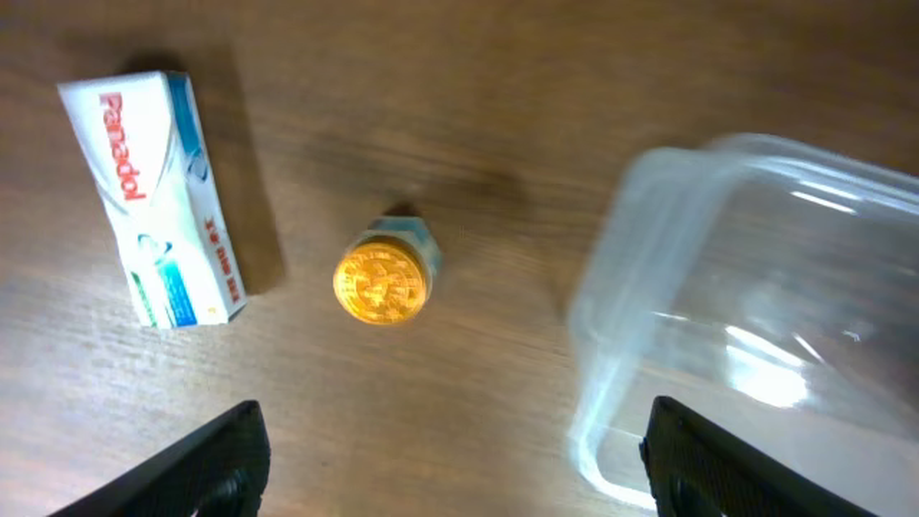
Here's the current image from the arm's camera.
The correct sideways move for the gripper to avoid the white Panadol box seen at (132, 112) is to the right.
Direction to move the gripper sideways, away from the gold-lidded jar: right.
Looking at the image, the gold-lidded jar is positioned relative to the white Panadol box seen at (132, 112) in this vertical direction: down.
